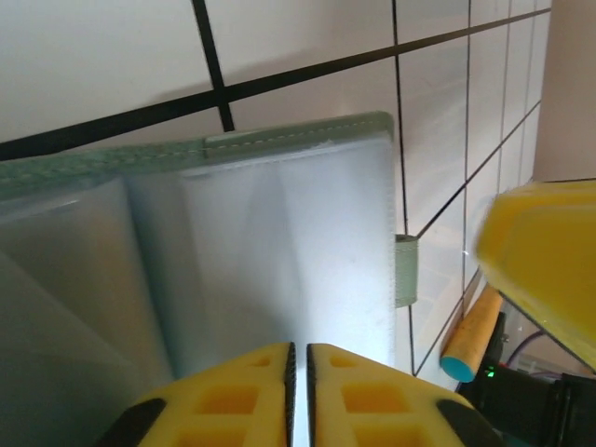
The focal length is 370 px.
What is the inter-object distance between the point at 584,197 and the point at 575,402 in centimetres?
33.6

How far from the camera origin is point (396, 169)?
17.6cm

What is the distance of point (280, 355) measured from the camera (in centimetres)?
8.2

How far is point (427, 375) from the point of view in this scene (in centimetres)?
26.9

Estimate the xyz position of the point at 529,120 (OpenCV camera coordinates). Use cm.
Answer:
(26.6, -12.0, 41.7)

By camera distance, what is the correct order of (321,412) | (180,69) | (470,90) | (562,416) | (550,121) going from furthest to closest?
1. (550,121)
2. (562,416)
3. (470,90)
4. (180,69)
5. (321,412)

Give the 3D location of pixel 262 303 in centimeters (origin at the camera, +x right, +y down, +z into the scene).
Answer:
(-0.9, 2.0, 9.4)

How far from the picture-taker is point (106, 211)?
0.225 ft

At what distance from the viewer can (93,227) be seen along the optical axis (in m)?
0.067

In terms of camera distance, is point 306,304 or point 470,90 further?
point 470,90

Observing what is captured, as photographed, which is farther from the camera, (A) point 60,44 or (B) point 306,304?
(B) point 306,304

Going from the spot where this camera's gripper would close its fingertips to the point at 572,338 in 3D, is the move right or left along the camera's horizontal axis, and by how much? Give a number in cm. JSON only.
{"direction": "right", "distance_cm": 5.0}

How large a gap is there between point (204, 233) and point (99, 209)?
0.022 meters

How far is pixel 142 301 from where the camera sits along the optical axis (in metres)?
0.078

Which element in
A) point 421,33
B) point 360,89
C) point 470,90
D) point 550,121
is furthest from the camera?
point 550,121

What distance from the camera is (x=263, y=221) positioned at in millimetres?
88

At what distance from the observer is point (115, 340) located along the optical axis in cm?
7.3

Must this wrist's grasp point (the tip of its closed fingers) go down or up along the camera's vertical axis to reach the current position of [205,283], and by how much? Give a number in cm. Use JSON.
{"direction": "up", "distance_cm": 2.1}

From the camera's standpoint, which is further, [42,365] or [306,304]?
[306,304]

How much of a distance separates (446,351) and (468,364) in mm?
19

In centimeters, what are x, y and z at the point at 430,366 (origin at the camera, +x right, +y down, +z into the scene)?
(9.9, 10.4, 27.0)

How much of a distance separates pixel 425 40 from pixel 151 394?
18.8cm

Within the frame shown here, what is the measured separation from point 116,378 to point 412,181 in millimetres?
162

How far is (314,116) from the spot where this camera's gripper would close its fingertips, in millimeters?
76

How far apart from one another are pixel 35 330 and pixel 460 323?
12.32 inches

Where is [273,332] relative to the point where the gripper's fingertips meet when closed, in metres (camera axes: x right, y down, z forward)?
(-0.008, -0.005, 0.005)

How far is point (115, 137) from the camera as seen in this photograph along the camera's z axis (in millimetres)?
75
